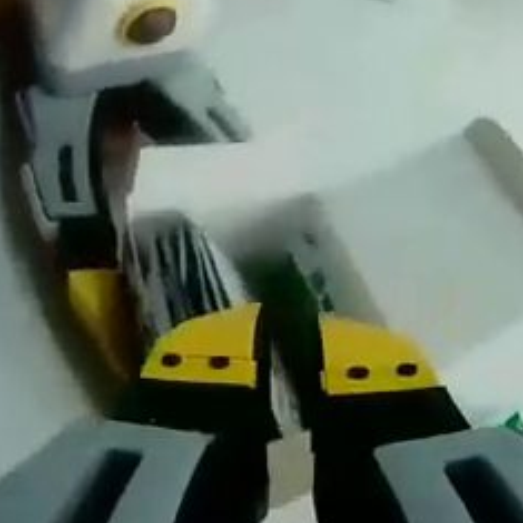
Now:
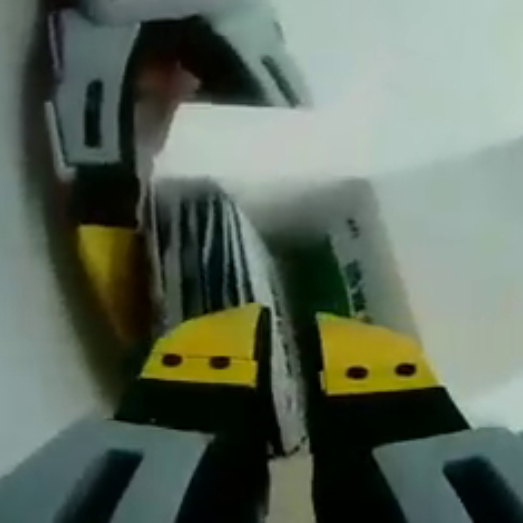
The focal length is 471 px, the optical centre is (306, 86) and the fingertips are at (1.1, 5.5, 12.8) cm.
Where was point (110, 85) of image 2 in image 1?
[78, 148]
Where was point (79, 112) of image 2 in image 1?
[53, 173]
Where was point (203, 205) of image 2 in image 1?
[175, 237]
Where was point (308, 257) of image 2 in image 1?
[274, 271]
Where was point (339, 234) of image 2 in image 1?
[298, 248]
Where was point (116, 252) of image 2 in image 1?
[103, 289]
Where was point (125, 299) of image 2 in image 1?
[115, 327]
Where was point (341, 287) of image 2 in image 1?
[309, 294]
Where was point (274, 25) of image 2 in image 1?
[213, 81]
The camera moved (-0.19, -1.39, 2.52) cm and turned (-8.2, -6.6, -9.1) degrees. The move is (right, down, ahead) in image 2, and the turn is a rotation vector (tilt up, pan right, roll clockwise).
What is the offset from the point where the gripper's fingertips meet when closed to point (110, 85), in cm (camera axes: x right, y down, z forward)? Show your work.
Same point in image 1: (78, 148)
Lens distortion: too large to triangulate
Estimated depth: about 16.7 cm
Right of the camera: about -7.4 cm
Down from the camera: about 0.0 cm
Offset = (right, down, depth) - fingertips = (-7.4, 0.0, 16.7) - (1.1, 5.5, 12.8) = (-8.5, -5.5, 3.9) cm
Would the fingertips close on that exact spot? no
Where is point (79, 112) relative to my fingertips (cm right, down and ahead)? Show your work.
Same point in image 1: (53, 173)
Lens distortion: too large to triangulate
Estimated depth: about 15.8 cm
Right of the camera: about -8.3 cm
Down from the camera: about 0.9 cm
Offset = (right, down, depth) - fingertips = (-8.3, 0.9, 15.8) - (1.1, 5.5, 12.8) = (-9.4, -4.6, 3.0) cm
Would the fingertips close on that exact spot? no
